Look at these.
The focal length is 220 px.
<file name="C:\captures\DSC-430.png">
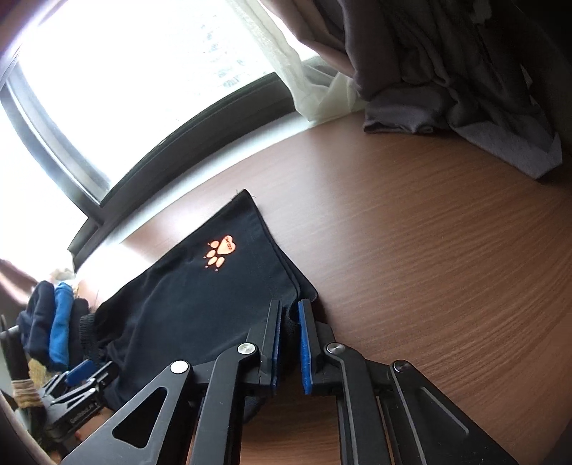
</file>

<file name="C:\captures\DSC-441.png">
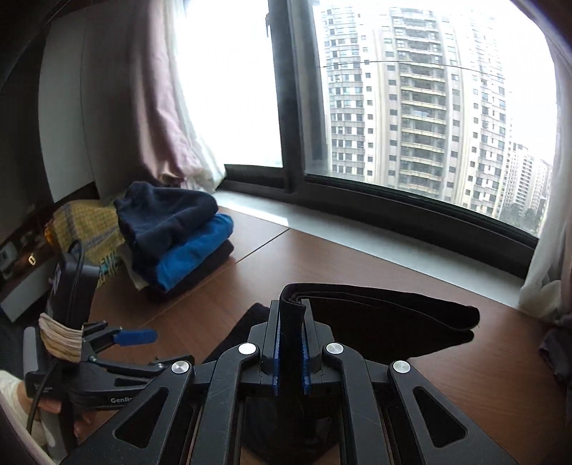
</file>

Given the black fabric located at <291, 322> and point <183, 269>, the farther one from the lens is point <183, 269>.
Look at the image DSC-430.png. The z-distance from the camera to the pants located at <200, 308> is 7.6 inches.
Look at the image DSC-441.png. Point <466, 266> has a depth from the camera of 14.4 inches.
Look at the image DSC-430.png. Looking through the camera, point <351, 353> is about 2.9 inches away.
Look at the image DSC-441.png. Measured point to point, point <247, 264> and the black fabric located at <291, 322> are 13.6 inches apart.
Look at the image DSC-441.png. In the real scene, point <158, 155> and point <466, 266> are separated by 41.2 inches, point to point.
